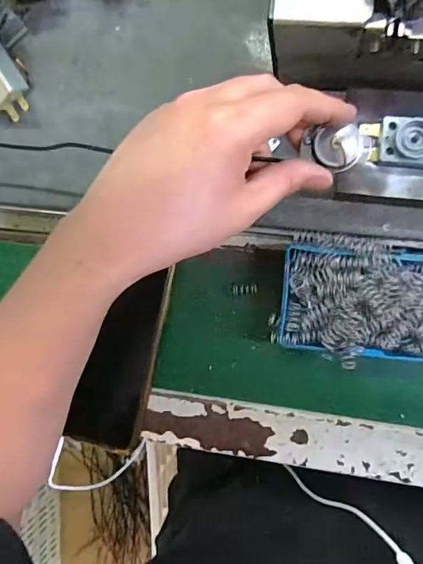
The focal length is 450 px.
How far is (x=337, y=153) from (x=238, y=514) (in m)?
0.30

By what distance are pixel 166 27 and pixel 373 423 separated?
321mm

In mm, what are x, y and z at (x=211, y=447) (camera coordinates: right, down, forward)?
(0, 123, 348)

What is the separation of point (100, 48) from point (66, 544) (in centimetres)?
110.2

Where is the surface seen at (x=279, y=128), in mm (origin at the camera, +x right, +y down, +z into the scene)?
(31, -71, 203)

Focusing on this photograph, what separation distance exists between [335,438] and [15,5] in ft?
1.29

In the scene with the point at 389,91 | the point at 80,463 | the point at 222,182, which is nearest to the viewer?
the point at 222,182

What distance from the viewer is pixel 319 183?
240 millimetres

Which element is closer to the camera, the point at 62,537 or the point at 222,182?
the point at 222,182

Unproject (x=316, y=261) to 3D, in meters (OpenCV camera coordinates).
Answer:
(0.071, -0.014, 0.300)

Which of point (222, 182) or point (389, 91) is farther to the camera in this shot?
point (389, 91)

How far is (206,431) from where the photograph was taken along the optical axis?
13.67 inches

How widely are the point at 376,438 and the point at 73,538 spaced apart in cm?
98.4

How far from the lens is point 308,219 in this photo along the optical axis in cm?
29.8

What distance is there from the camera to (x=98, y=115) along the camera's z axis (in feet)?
1.07

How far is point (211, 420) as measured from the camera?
346 millimetres

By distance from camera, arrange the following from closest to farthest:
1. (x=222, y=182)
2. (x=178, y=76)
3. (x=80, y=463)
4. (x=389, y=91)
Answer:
(x=222, y=182) < (x=389, y=91) < (x=178, y=76) < (x=80, y=463)

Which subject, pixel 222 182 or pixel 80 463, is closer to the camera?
pixel 222 182

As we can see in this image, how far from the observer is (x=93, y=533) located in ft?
3.51

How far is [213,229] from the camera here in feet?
0.72

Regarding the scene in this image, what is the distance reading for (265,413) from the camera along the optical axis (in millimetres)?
338

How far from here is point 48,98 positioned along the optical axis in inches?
12.96

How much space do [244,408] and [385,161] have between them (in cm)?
19.9
